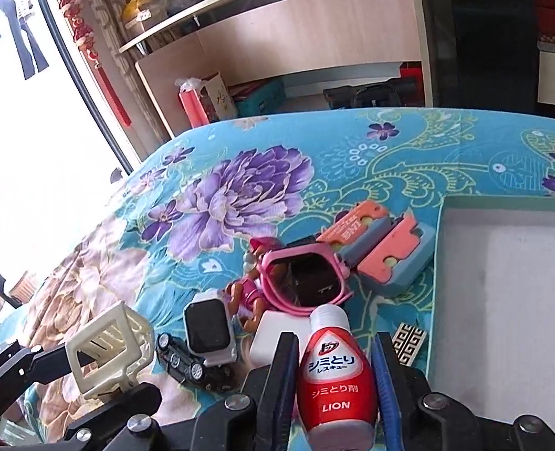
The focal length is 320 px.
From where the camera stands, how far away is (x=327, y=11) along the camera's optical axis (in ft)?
4.00

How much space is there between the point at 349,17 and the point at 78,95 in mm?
1399

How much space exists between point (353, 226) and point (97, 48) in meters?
1.59

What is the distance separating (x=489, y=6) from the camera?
29.80 inches

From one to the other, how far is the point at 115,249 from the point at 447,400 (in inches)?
17.24

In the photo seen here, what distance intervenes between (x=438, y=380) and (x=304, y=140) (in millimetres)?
358

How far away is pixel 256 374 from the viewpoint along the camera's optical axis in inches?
3.68

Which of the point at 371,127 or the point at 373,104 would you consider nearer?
the point at 371,127

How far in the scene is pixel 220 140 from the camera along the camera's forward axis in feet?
1.81

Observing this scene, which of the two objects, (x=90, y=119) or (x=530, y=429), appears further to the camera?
(x=90, y=119)

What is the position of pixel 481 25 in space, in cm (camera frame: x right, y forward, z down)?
(68.6, 82.8, -76.2)

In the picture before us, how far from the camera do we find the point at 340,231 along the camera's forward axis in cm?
26.9

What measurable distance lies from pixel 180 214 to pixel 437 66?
4.169ft

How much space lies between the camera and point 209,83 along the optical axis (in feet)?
4.63

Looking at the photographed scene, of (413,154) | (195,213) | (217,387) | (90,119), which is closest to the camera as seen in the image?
(217,387)

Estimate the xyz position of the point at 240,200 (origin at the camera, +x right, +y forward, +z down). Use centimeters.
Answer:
(-4.5, 39.0, -3.1)

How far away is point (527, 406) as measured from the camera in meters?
0.12

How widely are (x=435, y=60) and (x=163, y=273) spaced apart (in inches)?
51.49

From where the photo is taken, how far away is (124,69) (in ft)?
4.41

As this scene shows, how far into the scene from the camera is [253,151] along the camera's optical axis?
0.47 metres

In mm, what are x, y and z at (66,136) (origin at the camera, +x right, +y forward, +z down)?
(-1178, 1452, -512)

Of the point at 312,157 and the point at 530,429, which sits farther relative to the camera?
the point at 312,157

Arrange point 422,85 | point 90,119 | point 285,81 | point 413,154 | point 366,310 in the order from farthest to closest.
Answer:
point 285,81
point 90,119
point 422,85
point 413,154
point 366,310
